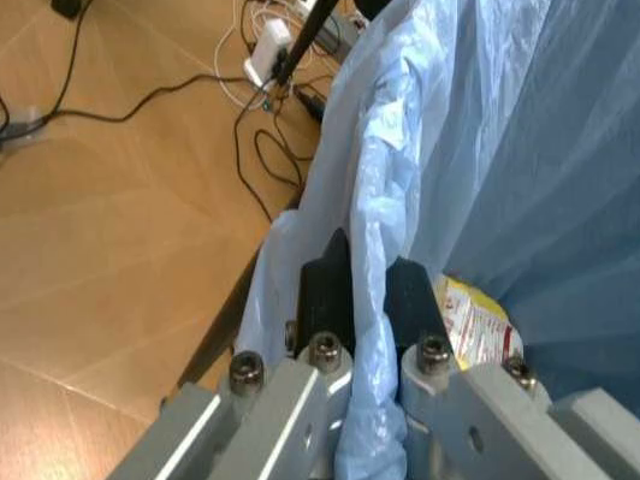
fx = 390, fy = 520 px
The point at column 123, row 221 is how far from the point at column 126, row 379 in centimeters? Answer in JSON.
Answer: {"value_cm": 27.2}
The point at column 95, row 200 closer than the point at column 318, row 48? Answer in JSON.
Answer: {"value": true}
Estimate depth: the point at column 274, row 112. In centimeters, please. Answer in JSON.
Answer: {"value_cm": 126.4}
